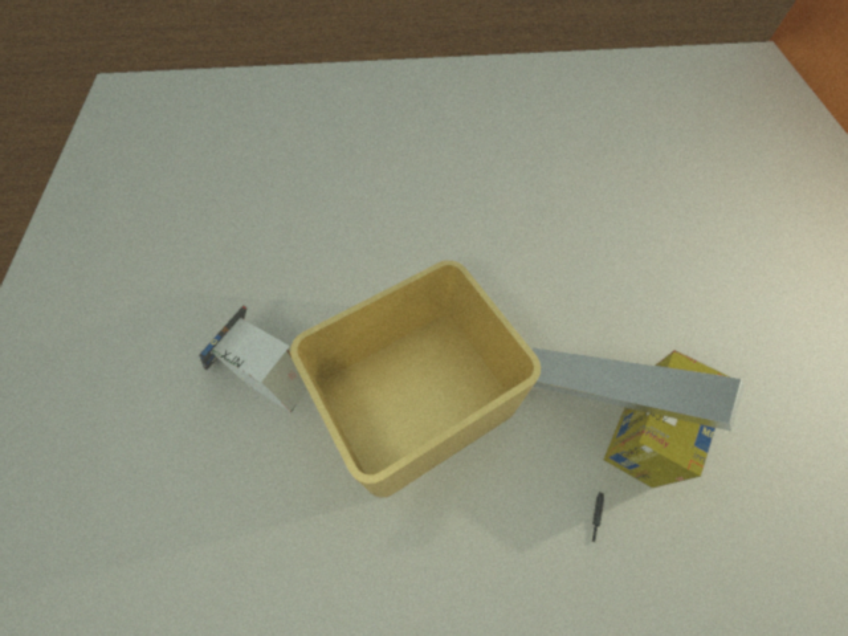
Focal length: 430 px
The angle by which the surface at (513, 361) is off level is 90°.
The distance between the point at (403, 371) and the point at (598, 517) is 283mm.
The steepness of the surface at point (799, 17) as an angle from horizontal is 90°.
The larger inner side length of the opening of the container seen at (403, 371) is 202mm.
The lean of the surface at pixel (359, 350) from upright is 0°.
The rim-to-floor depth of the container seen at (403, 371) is 125mm.
